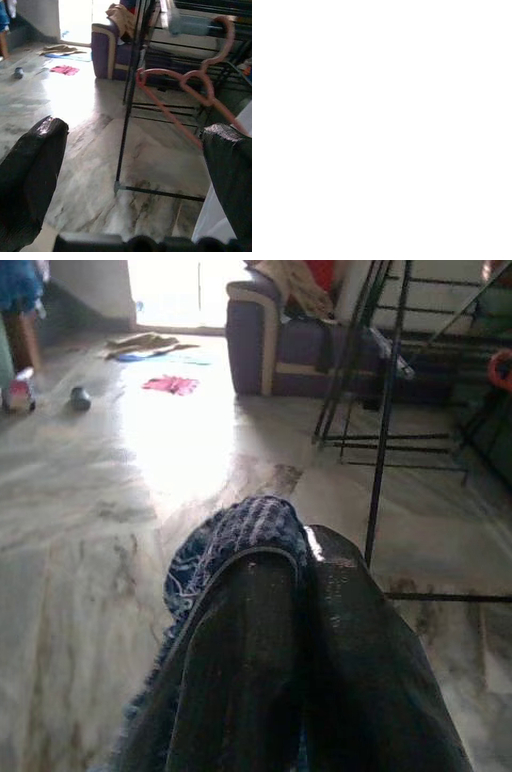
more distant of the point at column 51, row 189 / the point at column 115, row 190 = point at column 115, row 190
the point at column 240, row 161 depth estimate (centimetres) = 7.5
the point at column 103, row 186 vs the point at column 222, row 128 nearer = point at column 222, row 128
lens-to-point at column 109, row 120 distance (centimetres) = 133.9
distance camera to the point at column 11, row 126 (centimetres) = 117.8
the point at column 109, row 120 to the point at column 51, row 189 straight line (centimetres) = 125.8
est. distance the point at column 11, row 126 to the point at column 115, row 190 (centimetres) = 70.9
